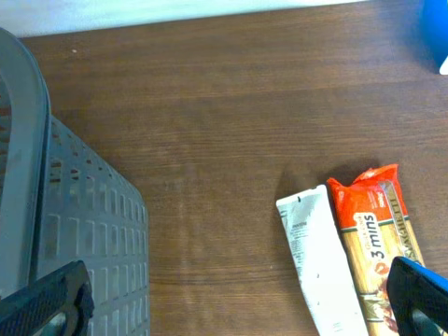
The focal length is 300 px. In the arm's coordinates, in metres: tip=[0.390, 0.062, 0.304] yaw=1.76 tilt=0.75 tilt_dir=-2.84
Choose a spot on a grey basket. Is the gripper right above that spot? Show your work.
Grey basket: at (44, 209)
Going straight down, the gripper lands at: (264, 262)
Offset right in the image ≈ -0.101 m
Offset up in the image ≈ 0.027 m
Image right, in the arm's axes = (cos(yaw), sin(yaw)) = (cos(1.76), sin(1.76)) = (-0.188, 0.982)
Image up, in the arm's axes = (-sin(yaw), cos(yaw)) = (-0.982, -0.188)
Move = offset right × image right + offset up × image up = -0.101 × (-0.188, 0.982) + 0.027 × (-0.982, -0.188) = (-0.008, -0.104) m
New position = tip + move = (0.390, 0.062) + (-0.008, -0.104) = (0.382, -0.042) m
Length of the move = √((-0.008)² + (-0.104)²) = 0.104 m
Lined up (within 0.02 m)? 0.104 ≥ 0.02, so no
